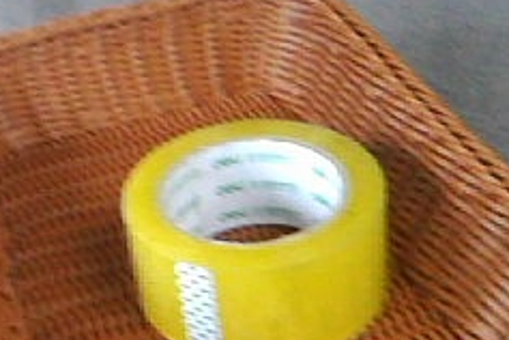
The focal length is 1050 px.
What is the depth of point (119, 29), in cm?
58.6
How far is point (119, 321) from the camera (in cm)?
45.9
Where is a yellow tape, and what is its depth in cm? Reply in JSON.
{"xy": [280, 300], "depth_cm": 40.6}
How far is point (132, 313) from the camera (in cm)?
46.3
